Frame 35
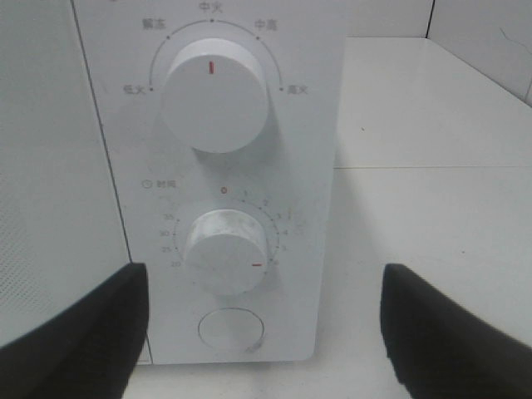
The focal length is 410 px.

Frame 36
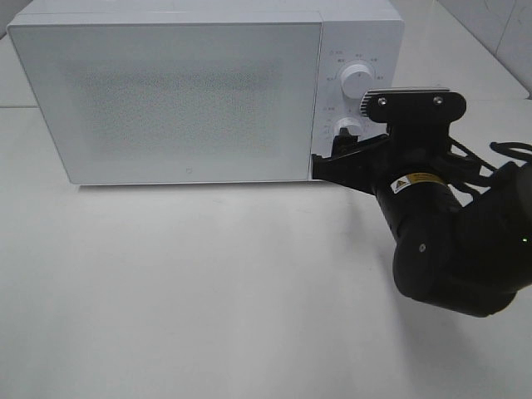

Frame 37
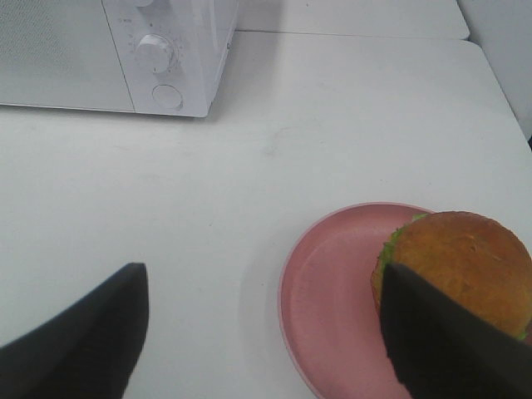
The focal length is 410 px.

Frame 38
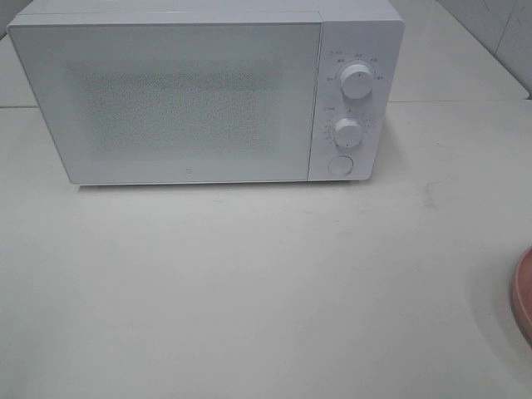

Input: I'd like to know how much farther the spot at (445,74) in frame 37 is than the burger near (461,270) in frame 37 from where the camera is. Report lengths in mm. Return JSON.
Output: {"estimate_mm": 318}
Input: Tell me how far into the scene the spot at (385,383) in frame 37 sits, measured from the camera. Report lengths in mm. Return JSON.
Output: {"estimate_mm": 327}
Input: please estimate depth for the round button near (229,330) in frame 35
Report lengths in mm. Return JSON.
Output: {"estimate_mm": 228}
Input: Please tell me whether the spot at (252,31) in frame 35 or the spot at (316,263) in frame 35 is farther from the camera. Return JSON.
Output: {"estimate": "spot at (316,263) in frame 35"}
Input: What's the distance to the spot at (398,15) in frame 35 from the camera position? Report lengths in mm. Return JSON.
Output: {"estimate_mm": 935}
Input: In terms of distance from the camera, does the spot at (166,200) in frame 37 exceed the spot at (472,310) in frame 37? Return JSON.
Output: {"estimate": true}
